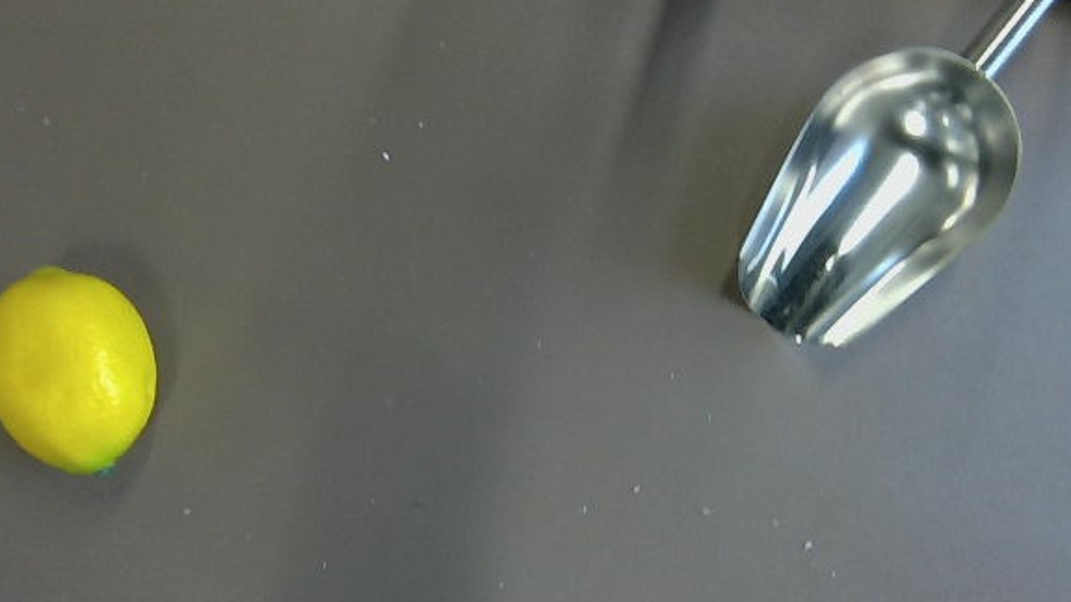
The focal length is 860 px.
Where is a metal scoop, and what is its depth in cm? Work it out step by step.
Pixel: (899, 170)
Edges: (879, 58), (1005, 200)
Size in pixels = √((1005 − 879)² + (200 − 58)²) = 190 px
True size ≈ 8.8 cm
Depth = focal length × true size / size in pixels = 860 × 8.8 / 190 = 39.8 cm
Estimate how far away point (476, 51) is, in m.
0.435
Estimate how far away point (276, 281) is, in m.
0.417
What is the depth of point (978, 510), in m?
0.418
